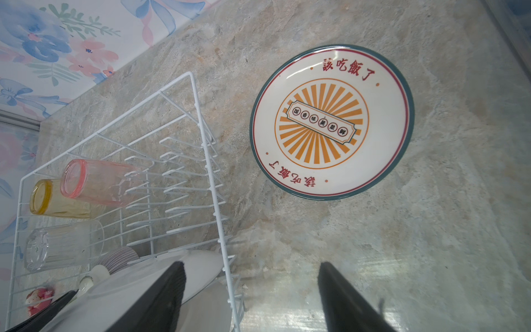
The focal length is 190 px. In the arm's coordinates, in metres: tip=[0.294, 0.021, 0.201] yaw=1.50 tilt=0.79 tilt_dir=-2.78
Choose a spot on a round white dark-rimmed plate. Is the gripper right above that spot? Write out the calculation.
Round white dark-rimmed plate: pixel (330, 129)
Going straight down, the gripper lands at: (301, 233)
Offset right in the picture ≈ 0.052 m
Offset up in the picture ≈ 0.131 m
Picture right, in the arm's axes = (cos(yaw), sin(yaw)) = (cos(1.50), sin(1.50)) = (0.071, 0.997)
Picture up, in the arm's axes = (-sin(yaw), cos(yaw)) = (-0.997, 0.071)
Move = offset right × picture right + offset up × picture up = 0.052 × (0.071, 0.997) + 0.131 × (-0.997, 0.071) = (-0.127, 0.061) m
New position = tip + move = (0.294, 0.021) + (-0.127, 0.061) = (0.167, 0.082) m
Length of the move = √((-0.127)² + 0.061²) = 0.141 m
Lined up (within 0.02 m)? 0.141 ≥ 0.02, so no
